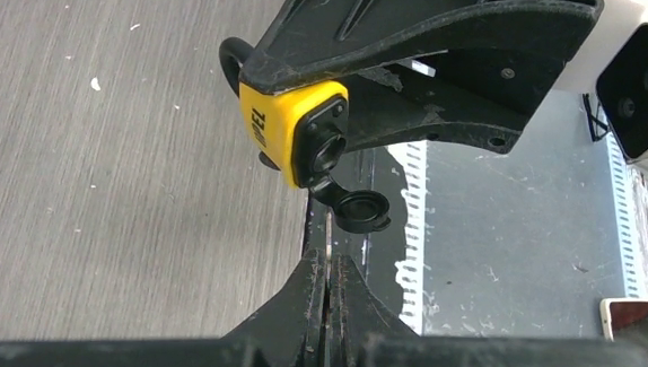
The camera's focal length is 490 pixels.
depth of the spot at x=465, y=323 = 19.0 in.
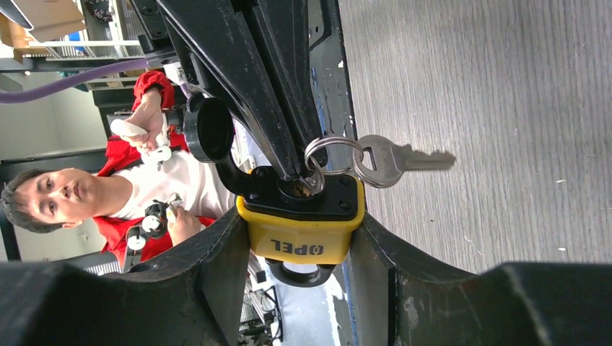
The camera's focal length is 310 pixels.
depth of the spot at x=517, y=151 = 6.6 in.
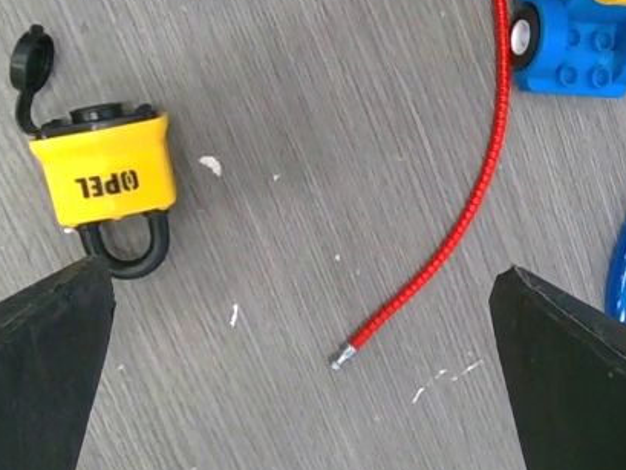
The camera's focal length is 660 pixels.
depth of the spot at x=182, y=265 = 10.9 in.
